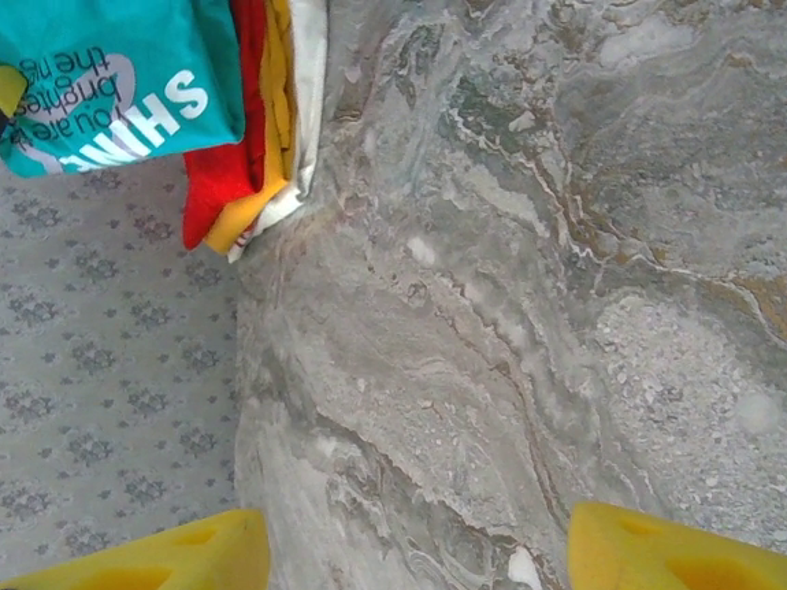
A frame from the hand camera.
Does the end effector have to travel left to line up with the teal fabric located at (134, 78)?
yes
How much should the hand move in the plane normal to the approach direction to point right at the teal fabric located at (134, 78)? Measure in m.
left 0.207, then up 0.073
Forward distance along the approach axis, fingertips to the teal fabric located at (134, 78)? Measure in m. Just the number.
0.369
